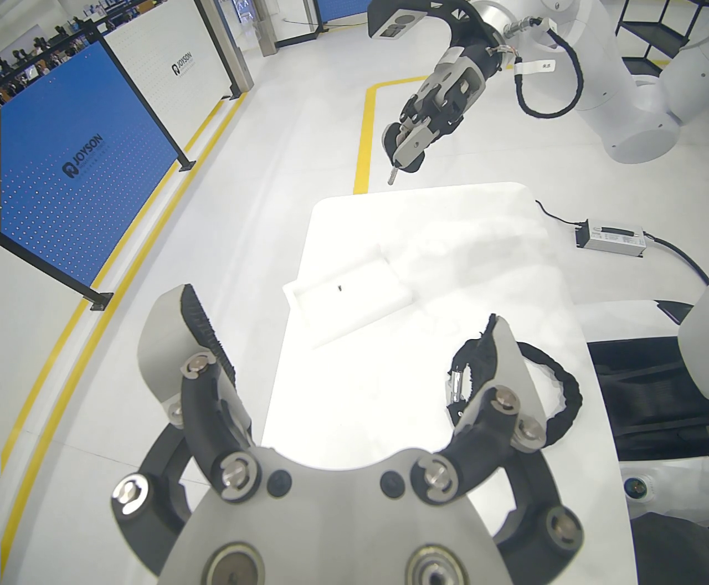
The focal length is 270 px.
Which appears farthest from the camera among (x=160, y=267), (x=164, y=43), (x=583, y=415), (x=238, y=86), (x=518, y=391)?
(x=238, y=86)

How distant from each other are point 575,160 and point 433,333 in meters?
1.86

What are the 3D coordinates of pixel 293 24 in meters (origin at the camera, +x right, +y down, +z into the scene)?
(-0.709, -4.213, 3.826)

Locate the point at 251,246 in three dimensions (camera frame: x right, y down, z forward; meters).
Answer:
(-0.575, -0.334, 1.727)

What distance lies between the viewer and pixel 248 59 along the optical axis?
4147mm

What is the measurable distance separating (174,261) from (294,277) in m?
0.97

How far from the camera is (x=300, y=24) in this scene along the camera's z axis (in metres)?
3.82

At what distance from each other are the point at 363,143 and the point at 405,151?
82.19 inches

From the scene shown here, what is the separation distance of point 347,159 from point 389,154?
1.91 meters

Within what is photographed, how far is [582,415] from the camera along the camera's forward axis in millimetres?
409

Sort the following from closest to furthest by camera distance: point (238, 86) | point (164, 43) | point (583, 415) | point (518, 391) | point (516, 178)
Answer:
point (518, 391)
point (583, 415)
point (516, 178)
point (164, 43)
point (238, 86)

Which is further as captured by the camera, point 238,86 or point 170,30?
point 238,86

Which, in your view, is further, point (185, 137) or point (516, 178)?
point (185, 137)

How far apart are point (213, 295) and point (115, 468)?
0.95 metres

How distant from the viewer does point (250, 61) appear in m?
4.09

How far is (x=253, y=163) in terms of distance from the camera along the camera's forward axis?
2296 millimetres

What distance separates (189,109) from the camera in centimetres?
254.2

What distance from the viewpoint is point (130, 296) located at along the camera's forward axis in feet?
5.70

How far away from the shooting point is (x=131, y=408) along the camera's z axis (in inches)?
50.41

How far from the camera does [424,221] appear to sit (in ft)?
2.27

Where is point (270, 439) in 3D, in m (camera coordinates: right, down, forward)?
(-0.128, 0.265, 0.489)

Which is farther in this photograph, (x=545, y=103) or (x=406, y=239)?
(x=545, y=103)

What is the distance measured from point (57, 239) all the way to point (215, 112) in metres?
2.49
